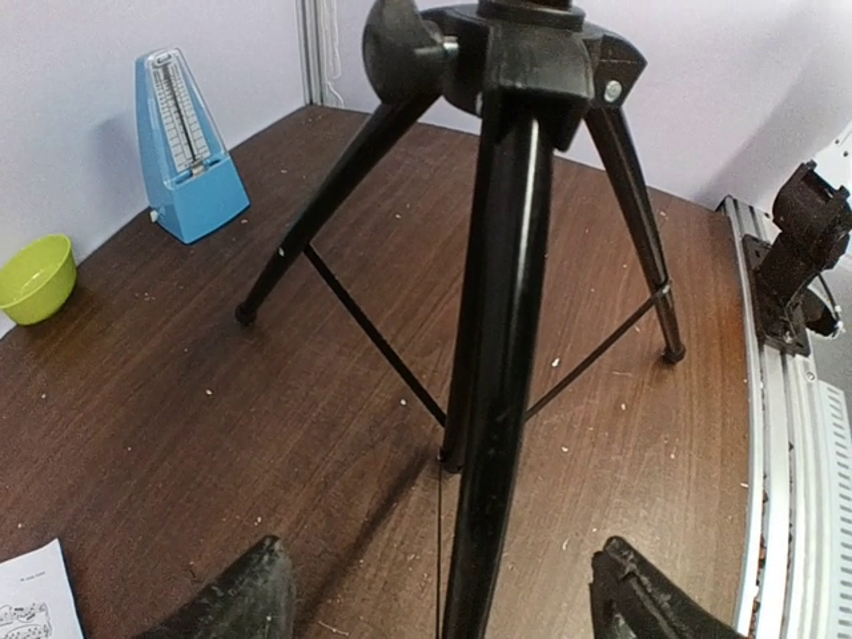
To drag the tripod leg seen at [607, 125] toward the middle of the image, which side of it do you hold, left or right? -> left
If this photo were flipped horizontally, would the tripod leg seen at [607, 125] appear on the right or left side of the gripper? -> left
